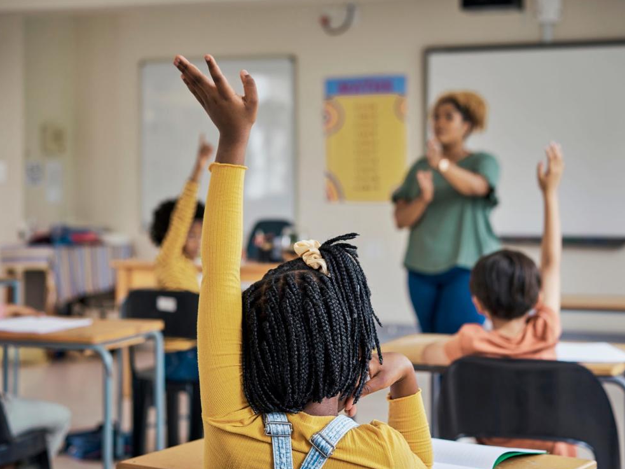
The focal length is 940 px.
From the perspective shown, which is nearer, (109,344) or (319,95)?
(109,344)

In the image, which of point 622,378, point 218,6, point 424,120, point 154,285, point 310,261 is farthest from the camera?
point 424,120

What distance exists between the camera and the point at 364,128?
6.29 metres

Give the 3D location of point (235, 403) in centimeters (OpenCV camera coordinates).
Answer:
(-9, 21, 114)

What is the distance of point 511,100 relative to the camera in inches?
235

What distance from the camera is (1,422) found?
7.98 ft

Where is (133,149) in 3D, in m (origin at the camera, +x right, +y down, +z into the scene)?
(-1.30, -0.62, 6.84)

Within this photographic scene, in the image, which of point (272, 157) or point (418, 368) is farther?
point (272, 157)

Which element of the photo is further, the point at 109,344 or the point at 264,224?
the point at 264,224

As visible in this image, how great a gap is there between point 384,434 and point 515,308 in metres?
1.06

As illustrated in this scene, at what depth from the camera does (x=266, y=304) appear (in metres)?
1.15

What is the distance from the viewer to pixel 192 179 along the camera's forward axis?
333cm

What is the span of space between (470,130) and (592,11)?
9.49 ft

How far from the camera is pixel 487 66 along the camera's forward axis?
601 cm

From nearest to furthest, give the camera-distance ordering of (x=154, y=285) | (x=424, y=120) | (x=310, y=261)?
(x=310, y=261) < (x=154, y=285) < (x=424, y=120)

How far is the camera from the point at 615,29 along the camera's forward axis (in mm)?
5809

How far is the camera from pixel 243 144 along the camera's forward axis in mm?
1164

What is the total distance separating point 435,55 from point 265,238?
1881mm

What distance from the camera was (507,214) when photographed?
6.02 m

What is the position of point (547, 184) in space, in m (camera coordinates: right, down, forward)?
(0.60, -0.13, 2.37)

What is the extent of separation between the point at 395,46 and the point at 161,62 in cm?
171

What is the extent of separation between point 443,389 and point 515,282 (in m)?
0.31

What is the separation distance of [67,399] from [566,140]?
11.0ft
